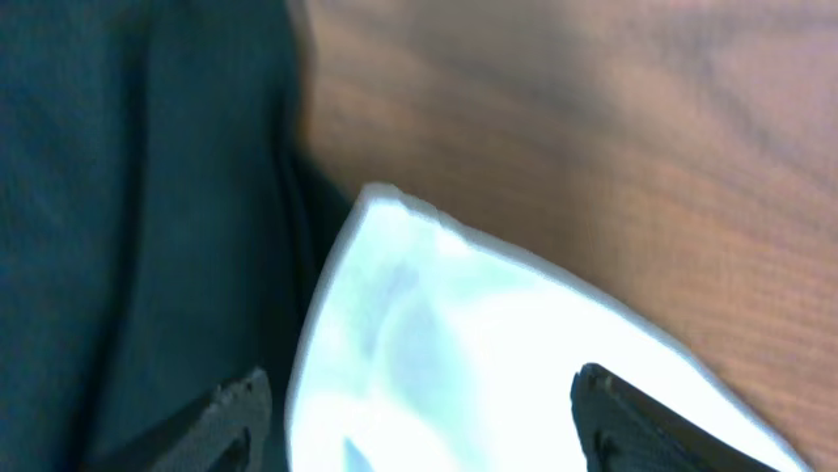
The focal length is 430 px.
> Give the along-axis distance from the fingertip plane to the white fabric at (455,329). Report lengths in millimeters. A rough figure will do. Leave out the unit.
40
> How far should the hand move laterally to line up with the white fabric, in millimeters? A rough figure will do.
right 12
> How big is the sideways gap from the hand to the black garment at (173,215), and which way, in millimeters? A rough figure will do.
left 78
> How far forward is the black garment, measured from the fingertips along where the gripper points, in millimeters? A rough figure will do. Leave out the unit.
52
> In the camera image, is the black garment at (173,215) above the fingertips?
yes
